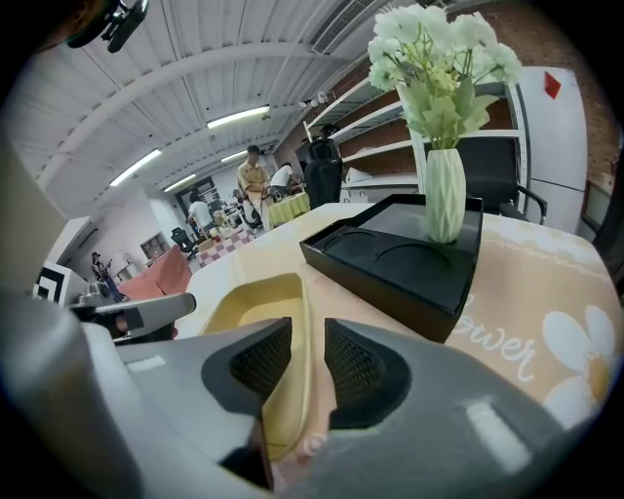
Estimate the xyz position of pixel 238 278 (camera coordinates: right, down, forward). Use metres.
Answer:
(-0.155, 0.070, 0.303)

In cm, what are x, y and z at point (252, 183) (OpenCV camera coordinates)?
(-82.3, -91.0, 196.3)

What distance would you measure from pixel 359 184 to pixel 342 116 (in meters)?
1.40

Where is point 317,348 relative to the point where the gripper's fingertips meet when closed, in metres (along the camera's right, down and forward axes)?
(0.015, 0.044, 0.017)

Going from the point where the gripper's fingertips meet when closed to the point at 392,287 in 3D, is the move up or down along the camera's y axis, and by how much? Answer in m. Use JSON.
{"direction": "up", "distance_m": 0.020}

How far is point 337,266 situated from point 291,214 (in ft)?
5.83

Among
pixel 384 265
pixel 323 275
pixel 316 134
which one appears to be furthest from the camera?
pixel 316 134

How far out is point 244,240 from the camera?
1.43 metres

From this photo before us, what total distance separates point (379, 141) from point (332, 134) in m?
0.80

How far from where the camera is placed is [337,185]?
1133 mm

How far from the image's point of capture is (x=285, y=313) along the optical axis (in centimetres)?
17.2

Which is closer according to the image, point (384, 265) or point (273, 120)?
point (384, 265)

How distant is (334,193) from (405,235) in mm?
1028

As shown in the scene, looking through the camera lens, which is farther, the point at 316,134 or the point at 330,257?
the point at 316,134

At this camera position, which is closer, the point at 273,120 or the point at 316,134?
the point at 316,134

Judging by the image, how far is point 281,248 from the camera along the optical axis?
368mm

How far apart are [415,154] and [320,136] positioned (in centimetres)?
180.3

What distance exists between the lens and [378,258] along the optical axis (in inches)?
6.55

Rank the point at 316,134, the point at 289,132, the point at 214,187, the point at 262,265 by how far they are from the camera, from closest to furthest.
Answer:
the point at 262,265
the point at 316,134
the point at 289,132
the point at 214,187

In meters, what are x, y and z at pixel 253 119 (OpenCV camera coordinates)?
(-1.381, -3.204, 2.896)

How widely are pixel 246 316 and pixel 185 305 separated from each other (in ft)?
0.27

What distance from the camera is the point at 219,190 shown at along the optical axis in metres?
4.78

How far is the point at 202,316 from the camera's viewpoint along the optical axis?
21.8 centimetres

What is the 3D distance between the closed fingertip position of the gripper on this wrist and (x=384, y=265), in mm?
108

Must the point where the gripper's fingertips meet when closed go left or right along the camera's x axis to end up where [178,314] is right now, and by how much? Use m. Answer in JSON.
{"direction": "left", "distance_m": 0.128}

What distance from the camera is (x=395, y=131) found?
5.312 feet

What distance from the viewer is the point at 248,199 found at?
2.12 meters
